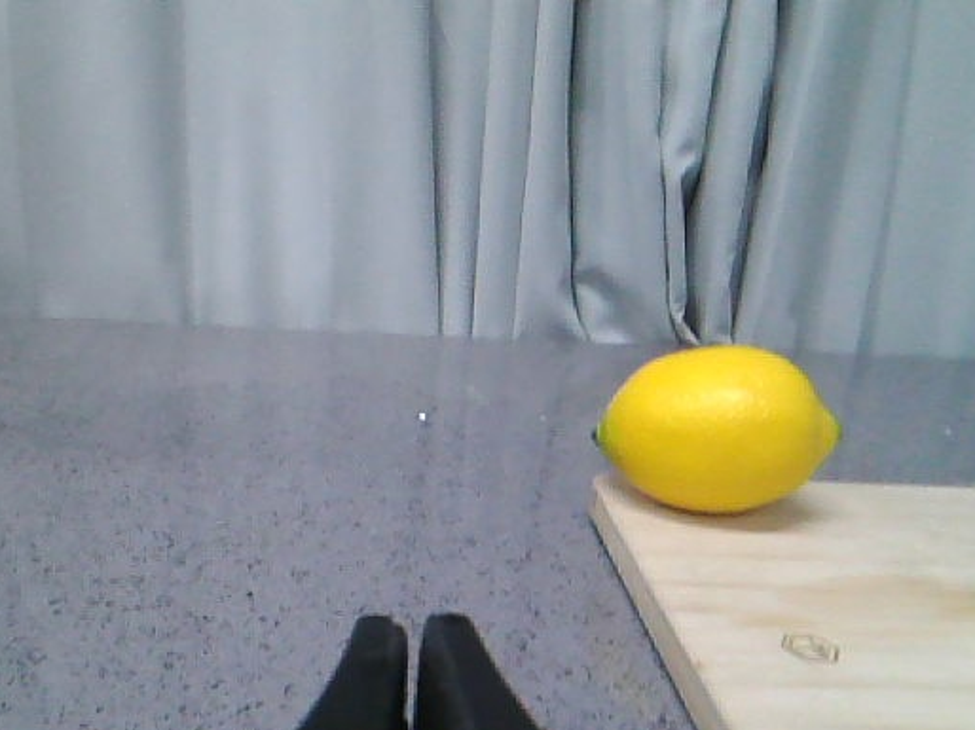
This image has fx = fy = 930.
[INFO] L/R of the cutting board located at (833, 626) w.r.t. gripper: Right
[INFO] the cutting board forward offset from the gripper tips along the gripper's pointing direction: 17 centimeters
